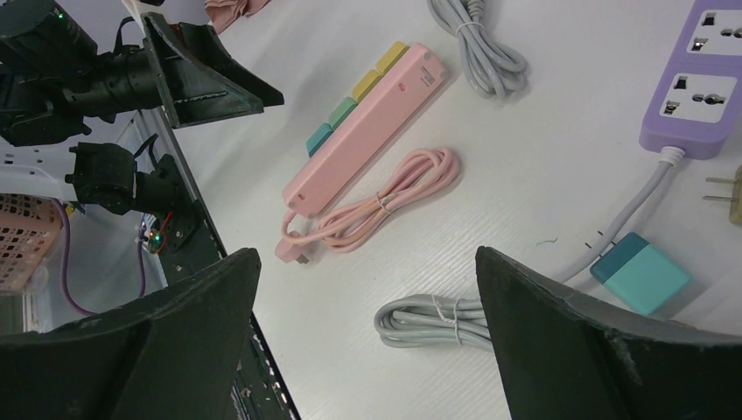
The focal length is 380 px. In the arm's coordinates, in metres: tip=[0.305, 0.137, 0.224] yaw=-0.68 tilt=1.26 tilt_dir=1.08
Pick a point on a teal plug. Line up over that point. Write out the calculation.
Teal plug: pixel (634, 270)
Going straight down, the gripper lands at: (495, 297)
Offset right in the picture ~ 0.101 m
Offset up in the picture ~ 0.010 m
Picture right, in the arm's axes = (cos(yaw), sin(yaw)) = (cos(-0.68), sin(-0.68)) = (0.778, -0.629)
Picture up, in the arm's axes = (-sin(yaw), cos(yaw)) = (0.629, 0.778)
Move = offset right * picture right + offset up * picture up = 0.101 * (0.778, -0.629) + 0.010 * (0.629, 0.778) = (0.085, -0.056) m
New position = tip + move = (0.305, 0.137) + (0.085, -0.056) = (0.390, 0.081) m
Length of the move = sqrt(0.085**2 + (-0.056)**2) = 0.102 m
Lined up to begin with (within 0.02 m)? 0.102 >= 0.02, so no
